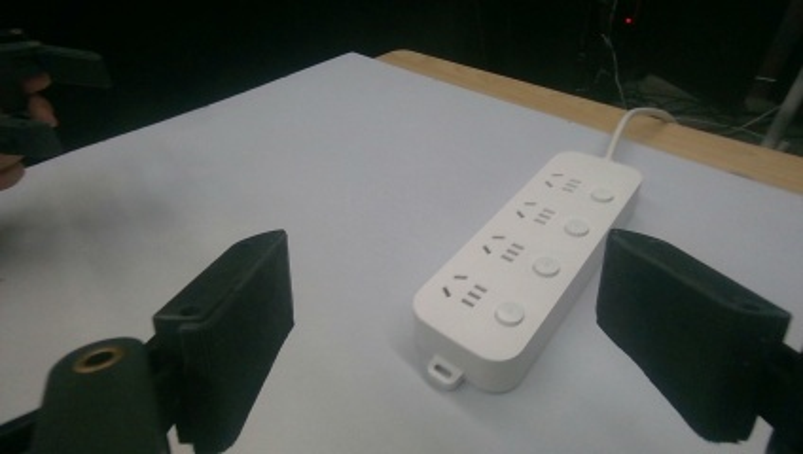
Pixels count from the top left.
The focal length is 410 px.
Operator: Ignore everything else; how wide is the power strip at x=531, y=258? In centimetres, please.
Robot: 6.9
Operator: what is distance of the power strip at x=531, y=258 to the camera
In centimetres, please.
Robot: 24.1
